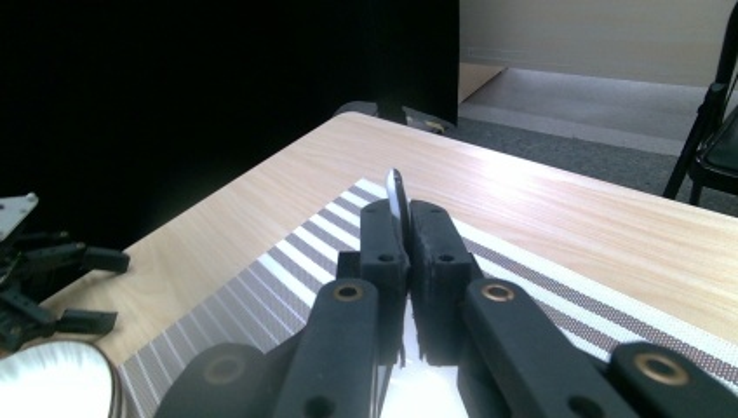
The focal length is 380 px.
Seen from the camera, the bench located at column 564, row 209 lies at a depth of 33.6 centimeters.
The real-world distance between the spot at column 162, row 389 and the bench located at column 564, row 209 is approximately 36.3 centimeters.
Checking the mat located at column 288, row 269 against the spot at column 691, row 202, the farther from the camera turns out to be the spot at column 691, row 202.
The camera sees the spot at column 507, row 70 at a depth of 206.9 centimeters.
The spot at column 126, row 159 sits 108.1 centimeters from the camera.
